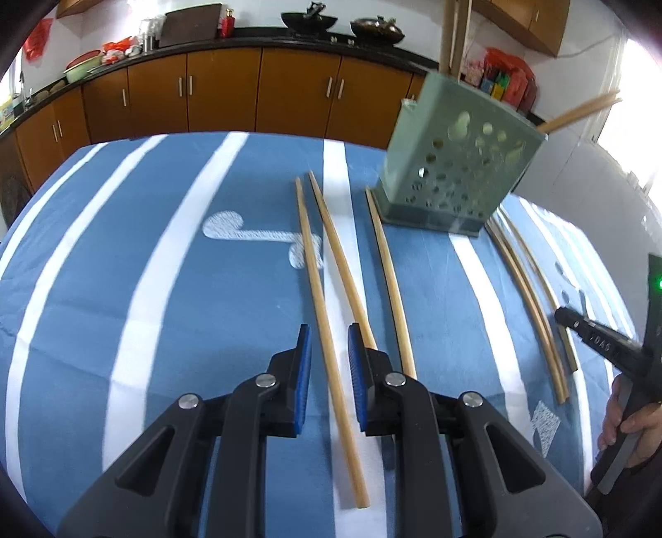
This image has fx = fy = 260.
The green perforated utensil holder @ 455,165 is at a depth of 0.182 m.
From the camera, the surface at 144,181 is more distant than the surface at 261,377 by 0.135 m.
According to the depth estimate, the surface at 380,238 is 0.210 m from the camera.
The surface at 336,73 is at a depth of 0.971 m.
